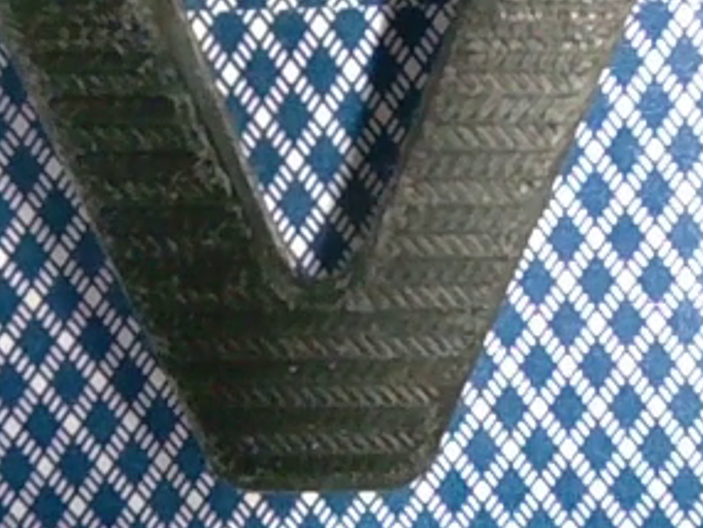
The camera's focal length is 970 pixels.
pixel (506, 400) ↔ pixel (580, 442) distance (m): 0.006
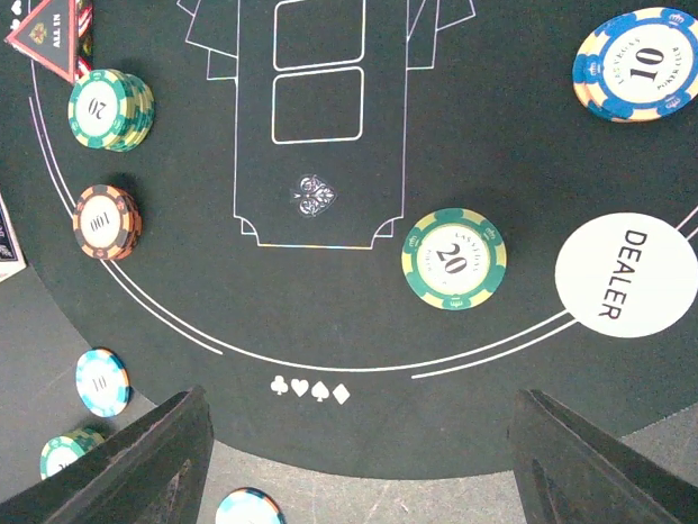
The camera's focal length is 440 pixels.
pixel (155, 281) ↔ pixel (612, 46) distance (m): 0.237
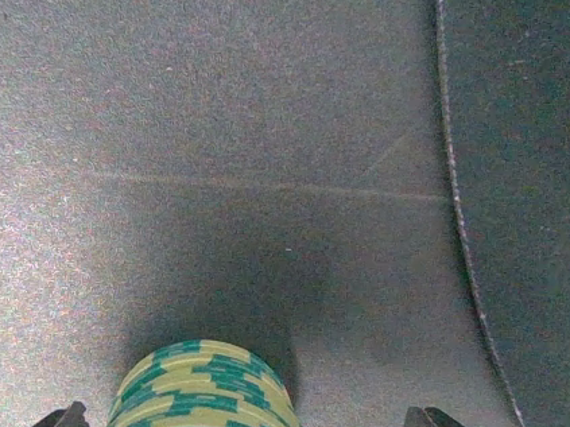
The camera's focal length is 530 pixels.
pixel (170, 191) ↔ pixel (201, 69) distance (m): 0.024
